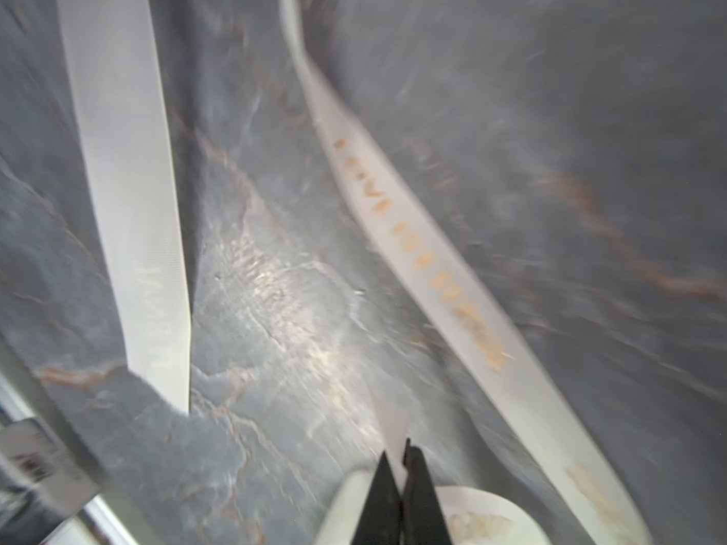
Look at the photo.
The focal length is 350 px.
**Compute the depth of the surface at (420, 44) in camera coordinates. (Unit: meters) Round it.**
0.14 m

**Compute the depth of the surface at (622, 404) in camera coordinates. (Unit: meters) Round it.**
0.15 m

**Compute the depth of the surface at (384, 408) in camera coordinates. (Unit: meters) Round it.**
0.16 m

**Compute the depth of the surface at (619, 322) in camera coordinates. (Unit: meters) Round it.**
0.14 m

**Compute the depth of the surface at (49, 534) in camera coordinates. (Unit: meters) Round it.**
0.17 m

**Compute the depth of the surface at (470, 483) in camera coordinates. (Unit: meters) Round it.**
0.16 m

